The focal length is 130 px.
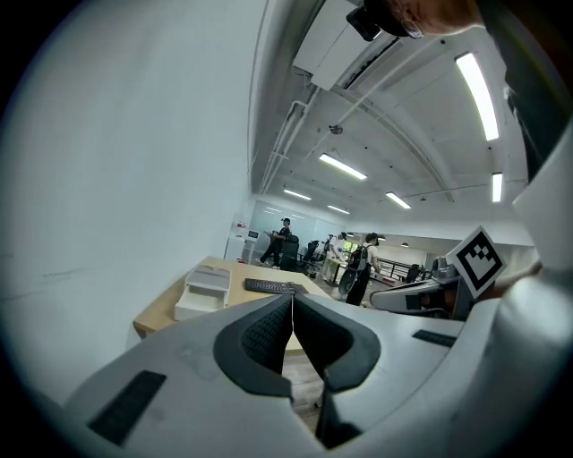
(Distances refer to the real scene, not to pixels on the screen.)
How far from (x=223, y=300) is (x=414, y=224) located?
19.877ft

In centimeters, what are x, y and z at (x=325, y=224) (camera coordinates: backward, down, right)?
(-542.1, -14.6, 149.7)

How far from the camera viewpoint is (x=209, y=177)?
73.6 cm

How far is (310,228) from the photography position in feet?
17.675

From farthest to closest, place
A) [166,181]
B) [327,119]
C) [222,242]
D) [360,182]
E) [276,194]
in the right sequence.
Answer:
[276,194] → [360,182] → [327,119] → [222,242] → [166,181]

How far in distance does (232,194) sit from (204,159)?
1111 mm

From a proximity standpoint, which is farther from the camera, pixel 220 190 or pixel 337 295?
pixel 337 295

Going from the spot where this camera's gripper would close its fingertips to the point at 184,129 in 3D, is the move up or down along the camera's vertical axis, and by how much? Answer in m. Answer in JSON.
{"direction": "up", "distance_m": 0.401}

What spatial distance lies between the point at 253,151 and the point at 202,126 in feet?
7.341

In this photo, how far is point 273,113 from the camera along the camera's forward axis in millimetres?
2184

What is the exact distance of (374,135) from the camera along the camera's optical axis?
2235mm

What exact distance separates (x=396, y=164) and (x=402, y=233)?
2810 mm

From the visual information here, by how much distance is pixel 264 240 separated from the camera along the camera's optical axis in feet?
17.231

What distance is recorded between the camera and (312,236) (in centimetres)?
539.1

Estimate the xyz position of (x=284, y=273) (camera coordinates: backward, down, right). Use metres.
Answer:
(-1.277, 0.436, -0.044)

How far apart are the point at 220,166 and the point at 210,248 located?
30.42 inches

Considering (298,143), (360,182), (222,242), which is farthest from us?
(360,182)

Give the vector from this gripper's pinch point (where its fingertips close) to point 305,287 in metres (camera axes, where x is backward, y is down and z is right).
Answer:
(-0.912, 0.418, 0.127)

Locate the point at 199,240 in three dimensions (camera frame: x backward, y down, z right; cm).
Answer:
(-84.4, 8.1, -62.5)

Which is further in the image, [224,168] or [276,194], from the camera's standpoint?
[276,194]

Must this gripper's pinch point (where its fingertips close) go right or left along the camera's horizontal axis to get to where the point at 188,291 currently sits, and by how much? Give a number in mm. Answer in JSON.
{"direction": "left", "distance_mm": 447}

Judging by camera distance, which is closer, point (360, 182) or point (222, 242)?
point (222, 242)

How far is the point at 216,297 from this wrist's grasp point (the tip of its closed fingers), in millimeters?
602

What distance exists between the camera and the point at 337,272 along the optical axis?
3728mm

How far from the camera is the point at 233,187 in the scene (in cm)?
157.5

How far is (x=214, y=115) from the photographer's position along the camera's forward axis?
48.9cm

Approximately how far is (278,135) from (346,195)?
14.393 ft
